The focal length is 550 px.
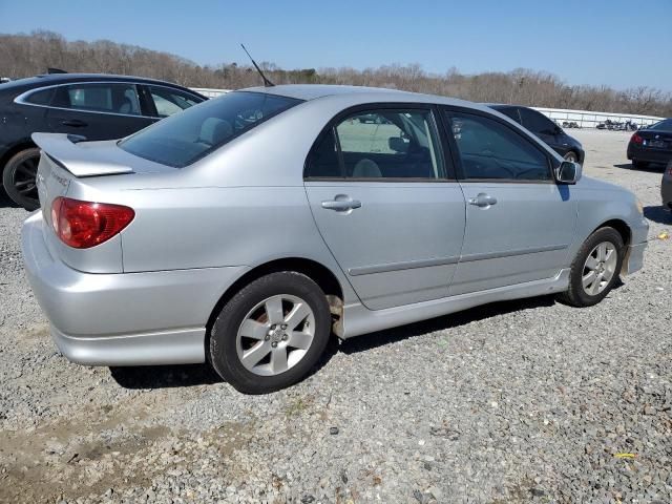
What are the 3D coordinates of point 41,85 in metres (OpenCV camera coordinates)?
(-3.47, -1.96, 6.50)

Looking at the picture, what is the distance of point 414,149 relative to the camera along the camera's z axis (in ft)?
11.4

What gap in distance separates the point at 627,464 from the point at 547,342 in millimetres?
1309

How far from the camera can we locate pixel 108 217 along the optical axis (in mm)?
2432

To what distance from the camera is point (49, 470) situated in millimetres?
2387

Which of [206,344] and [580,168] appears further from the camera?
[580,168]

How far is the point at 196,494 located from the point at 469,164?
2.53 meters

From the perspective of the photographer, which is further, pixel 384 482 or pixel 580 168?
pixel 580 168

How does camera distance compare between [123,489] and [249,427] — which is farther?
[249,427]

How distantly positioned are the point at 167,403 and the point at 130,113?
16.6 feet

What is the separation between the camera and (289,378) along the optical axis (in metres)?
3.09

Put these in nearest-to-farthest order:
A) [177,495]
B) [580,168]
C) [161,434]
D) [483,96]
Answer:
1. [177,495]
2. [161,434]
3. [580,168]
4. [483,96]

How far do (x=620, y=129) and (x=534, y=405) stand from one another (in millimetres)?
39791

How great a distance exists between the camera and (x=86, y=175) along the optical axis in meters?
2.52

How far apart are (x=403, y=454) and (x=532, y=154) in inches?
95.0

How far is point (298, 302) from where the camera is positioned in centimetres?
299

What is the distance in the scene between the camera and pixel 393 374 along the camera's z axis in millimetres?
3332

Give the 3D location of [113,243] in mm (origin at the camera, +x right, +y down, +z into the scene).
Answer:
(-983, -39, 2441)

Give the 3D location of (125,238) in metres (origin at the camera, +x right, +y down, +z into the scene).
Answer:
(-0.94, -0.06, 2.46)

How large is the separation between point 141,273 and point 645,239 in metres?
4.26

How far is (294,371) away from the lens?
3.10 m

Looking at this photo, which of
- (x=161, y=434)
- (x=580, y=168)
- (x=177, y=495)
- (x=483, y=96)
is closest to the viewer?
(x=177, y=495)

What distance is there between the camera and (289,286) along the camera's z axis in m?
2.91
